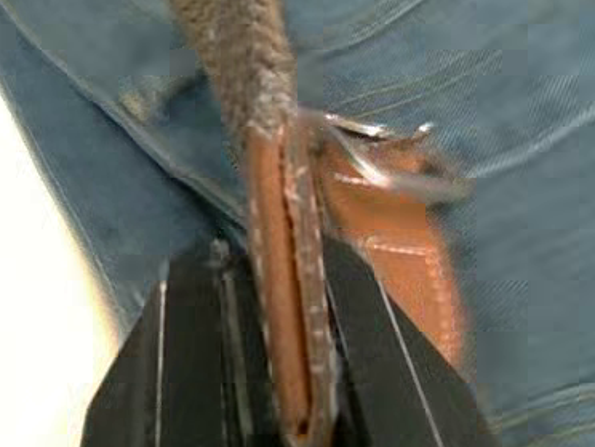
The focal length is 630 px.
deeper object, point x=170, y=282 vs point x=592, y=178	Point x=592, y=178
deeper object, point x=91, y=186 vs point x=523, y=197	Point x=91, y=186
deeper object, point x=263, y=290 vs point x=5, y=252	Point x=5, y=252
